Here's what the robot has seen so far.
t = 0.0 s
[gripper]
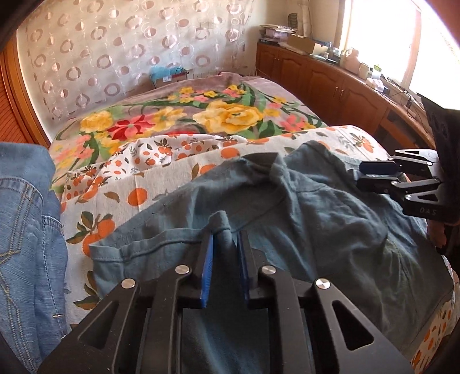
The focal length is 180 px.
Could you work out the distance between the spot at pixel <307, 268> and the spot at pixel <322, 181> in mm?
91 mm
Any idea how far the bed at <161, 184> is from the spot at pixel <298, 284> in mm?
145 mm
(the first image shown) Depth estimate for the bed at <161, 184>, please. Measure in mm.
166 mm
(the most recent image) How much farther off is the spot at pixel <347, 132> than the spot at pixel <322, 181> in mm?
83 mm
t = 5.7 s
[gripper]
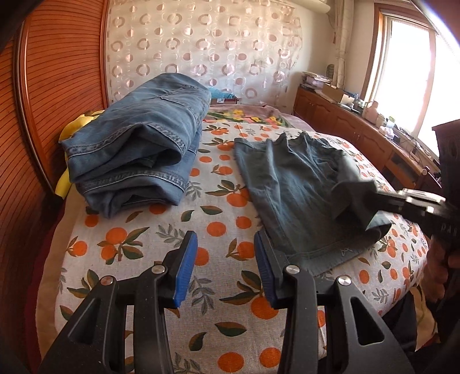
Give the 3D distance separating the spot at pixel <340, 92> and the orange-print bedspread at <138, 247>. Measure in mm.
2034 mm
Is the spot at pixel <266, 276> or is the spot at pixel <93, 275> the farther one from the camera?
the spot at pixel <93, 275>
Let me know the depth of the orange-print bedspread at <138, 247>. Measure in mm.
163 mm
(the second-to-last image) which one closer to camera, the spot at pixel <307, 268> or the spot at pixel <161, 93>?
the spot at pixel <307, 268>
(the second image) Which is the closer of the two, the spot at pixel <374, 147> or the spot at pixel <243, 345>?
the spot at pixel <243, 345>
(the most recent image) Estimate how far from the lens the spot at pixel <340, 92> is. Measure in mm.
1328 mm
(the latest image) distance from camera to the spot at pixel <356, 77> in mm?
1292 mm
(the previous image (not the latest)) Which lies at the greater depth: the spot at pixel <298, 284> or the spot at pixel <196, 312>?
the spot at pixel <196, 312>
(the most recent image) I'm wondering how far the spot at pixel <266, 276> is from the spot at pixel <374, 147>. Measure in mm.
1604 mm
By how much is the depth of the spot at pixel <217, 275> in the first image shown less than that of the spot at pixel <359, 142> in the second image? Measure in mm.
1096 mm
